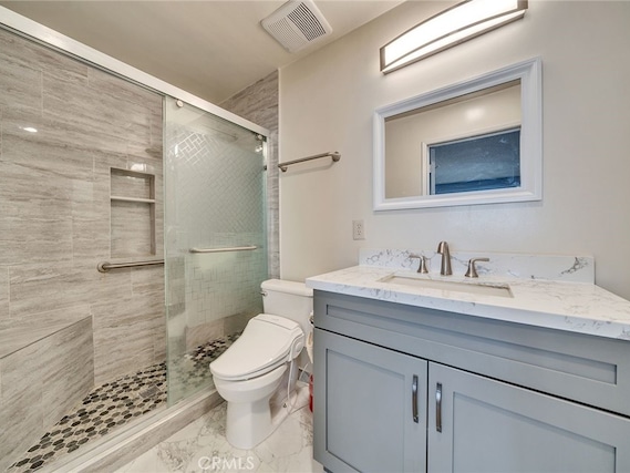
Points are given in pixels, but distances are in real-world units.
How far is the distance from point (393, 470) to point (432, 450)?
6.9 inches

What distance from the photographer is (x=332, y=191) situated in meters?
1.58

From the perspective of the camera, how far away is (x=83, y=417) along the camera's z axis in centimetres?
132

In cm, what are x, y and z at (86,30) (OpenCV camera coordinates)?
(-138, -124, 143)

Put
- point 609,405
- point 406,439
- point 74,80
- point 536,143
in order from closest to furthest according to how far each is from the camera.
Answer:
point 609,405, point 406,439, point 536,143, point 74,80

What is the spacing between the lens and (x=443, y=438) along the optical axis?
75 centimetres

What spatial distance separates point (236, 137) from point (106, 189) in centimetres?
97

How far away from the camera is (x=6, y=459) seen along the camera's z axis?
1.02 metres

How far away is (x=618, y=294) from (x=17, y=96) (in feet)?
9.36

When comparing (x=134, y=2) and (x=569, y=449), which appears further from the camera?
(x=134, y=2)

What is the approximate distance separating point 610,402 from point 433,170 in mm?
972

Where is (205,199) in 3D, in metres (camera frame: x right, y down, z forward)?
(-0.70, -0.23, 1.54)

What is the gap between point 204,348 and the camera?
5.13ft

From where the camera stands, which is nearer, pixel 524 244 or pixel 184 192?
pixel 524 244

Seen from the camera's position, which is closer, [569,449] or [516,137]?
[569,449]

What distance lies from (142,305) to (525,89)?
8.53 feet

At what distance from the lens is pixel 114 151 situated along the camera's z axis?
1.70 meters

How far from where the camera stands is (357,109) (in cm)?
147

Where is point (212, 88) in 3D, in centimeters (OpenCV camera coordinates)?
(-87, -125, 204)

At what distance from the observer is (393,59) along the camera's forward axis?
4.29ft

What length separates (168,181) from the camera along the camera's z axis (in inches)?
53.3

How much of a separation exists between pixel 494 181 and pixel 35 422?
2.49 m

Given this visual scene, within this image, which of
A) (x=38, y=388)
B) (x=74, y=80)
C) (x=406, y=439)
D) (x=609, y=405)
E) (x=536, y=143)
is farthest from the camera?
(x=74, y=80)
